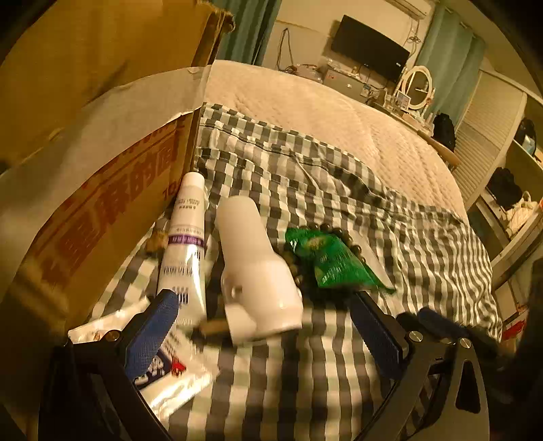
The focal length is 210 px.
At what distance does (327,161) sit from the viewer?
209mm

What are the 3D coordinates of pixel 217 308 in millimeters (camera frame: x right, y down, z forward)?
(-28, 46, 118)

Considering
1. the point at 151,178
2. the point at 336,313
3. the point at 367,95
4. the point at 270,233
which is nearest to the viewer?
the point at 151,178

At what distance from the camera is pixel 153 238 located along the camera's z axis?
126mm

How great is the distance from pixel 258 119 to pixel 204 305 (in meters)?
0.21

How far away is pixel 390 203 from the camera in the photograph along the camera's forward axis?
210 millimetres

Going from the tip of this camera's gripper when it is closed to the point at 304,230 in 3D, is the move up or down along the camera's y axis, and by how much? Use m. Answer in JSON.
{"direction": "up", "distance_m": 0.036}

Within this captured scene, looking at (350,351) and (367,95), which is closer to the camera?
(350,351)

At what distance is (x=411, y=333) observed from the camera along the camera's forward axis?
6.0 cm

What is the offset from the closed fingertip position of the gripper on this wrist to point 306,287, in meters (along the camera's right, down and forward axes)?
(0.031, 0.005, 0.013)

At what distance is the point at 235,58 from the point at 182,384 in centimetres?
223.4

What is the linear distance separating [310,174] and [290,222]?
6.0 cm

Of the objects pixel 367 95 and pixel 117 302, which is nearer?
pixel 117 302

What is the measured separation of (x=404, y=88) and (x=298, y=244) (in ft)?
7.40

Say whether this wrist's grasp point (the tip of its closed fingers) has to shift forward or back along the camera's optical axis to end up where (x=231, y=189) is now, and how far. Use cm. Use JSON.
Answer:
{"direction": "forward", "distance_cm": 4.8}

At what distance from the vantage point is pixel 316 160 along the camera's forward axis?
20.8 centimetres

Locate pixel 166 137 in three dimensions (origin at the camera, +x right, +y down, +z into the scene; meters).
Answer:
(-0.053, -0.052, 0.097)

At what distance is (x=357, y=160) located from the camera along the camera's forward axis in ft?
0.74

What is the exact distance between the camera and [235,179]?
181 millimetres

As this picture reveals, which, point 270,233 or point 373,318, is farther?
point 270,233

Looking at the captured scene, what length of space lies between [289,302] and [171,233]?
84 mm

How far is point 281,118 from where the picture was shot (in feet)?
0.74

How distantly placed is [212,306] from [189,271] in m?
0.03

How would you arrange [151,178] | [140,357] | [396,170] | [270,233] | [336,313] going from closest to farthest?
[140,357], [151,178], [336,313], [270,233], [396,170]

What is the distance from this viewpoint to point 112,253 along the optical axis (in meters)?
0.09

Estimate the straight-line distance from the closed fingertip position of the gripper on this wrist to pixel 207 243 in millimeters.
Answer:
48

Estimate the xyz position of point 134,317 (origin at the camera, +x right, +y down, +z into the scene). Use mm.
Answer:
(-55, 36, 71)
